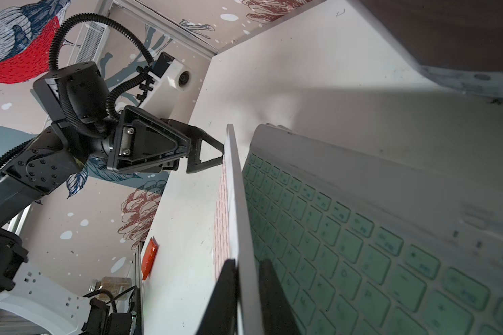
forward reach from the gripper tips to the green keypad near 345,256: 1.2 inches
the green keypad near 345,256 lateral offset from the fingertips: 2.3 inches to the right
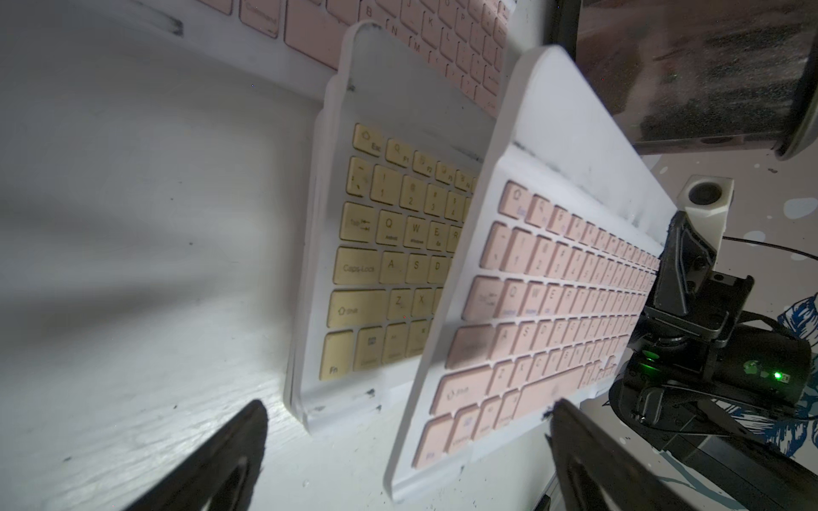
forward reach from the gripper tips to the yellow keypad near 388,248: 2.3 inches
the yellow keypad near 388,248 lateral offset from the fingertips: 0.3 inches to the left
